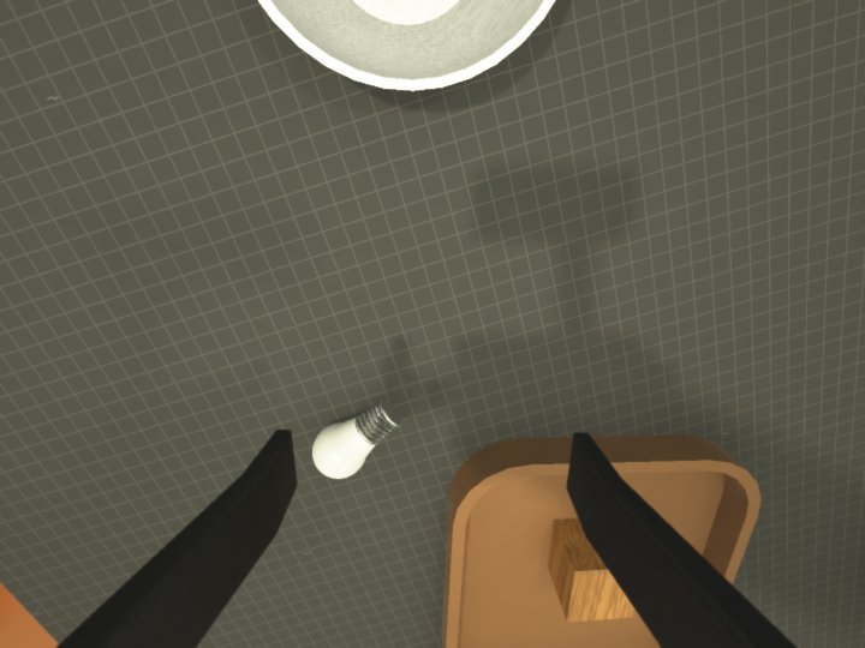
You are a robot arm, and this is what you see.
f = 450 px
1. In the gripper's own frame, what is the left/right and up/down move toward the tray at (529, 511)?
a. right by 5.8 cm, then up by 12.4 cm
b. right by 5.8 cm, then down by 12.4 cm
c. left by 5.8 cm, then up by 12.4 cm
d. left by 5.8 cm, then down by 12.4 cm
b.
2. What depth does the camera see the cube at (583, 577) at?
a. 12.2 cm
b. 24.1 cm
c. 6.1 cm
b.
3. Distance of the bulb at (353, 439) from the lens?
a. 36.0 cm
b. 22.2 cm
b.
4. am I lined up on the bulb at (353, 439) to within 3 cm
a. Yes
b. No
b.
5. Work out how much the end effector should move sideways and vertically to point at the cube at (583, 577).
a. right by 8.0 cm, then up by 13.5 cm
b. left by 8.0 cm, then down by 13.5 cm
c. right by 8.0 cm, then down by 13.5 cm
d. left by 8.0 cm, then up by 13.5 cm
c.
6. how far left right up down to get on the surface at (682, 190)
a. right by 11.6 cm, then up by 6.1 cm
b. left by 11.6 cm, then up by 6.1 cm
c. left by 11.6 cm, then down by 6.1 cm
d. right by 11.6 cm, then down by 6.1 cm
a.
7. Side offset from my fingertips to the surface at (860, 259)?
a. right by 21.7 cm
b. left by 21.7 cm
a.
8. Compute the up-down displacement of the surface at (860, 259) from the gripper's pointing axis in the gripper's own frame.
a. down by 2.6 cm
b. up by 2.6 cm
b.
